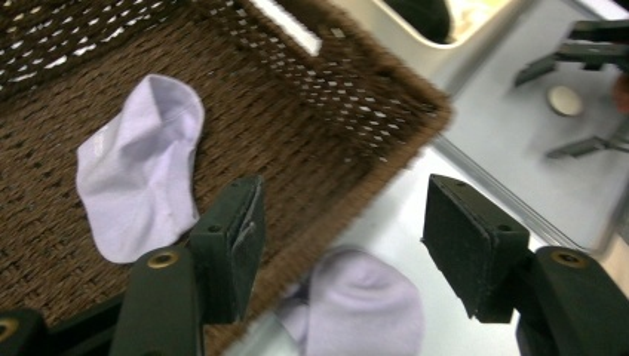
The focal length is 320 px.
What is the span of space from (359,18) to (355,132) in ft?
0.346

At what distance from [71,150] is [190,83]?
0.350 feet

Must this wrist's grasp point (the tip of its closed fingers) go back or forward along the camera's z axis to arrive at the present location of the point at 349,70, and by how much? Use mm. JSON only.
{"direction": "forward", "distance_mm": 92}

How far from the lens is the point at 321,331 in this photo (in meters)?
0.237

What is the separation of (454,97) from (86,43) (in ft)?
1.117

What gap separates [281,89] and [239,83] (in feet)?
0.123

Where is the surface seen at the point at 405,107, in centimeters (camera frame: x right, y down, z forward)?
(5.3, -4.1, 18.8)

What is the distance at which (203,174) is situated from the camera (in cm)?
25.6

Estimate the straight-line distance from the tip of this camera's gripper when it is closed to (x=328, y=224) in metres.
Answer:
0.036

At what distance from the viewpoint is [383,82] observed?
18.6 cm

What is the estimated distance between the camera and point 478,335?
0.253 m

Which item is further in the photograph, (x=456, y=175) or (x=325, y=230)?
(x=456, y=175)

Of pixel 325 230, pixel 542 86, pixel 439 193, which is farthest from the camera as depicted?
pixel 542 86

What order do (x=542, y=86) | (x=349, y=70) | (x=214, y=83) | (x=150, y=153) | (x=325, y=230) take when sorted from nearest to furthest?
(x=325, y=230), (x=349, y=70), (x=150, y=153), (x=214, y=83), (x=542, y=86)

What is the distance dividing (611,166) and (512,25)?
7.27 inches

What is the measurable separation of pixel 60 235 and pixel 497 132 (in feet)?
1.261

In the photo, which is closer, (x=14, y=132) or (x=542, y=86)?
(x=14, y=132)

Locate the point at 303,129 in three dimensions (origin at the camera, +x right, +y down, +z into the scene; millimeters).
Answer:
(-10, -42, 281)

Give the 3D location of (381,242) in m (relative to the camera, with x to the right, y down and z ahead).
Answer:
(0.055, 0.053, 0.266)

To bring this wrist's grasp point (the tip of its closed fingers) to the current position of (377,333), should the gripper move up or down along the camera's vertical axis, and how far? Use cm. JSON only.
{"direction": "down", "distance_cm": 11.0}

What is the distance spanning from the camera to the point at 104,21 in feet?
0.876

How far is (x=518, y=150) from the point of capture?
314 millimetres

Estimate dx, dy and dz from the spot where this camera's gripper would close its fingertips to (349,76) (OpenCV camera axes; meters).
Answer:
(0.013, -0.073, 0.094)

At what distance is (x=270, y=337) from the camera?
23.1cm

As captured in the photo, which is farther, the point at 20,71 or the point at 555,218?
the point at 555,218

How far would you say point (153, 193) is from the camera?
0.791 ft

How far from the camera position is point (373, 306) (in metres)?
0.248
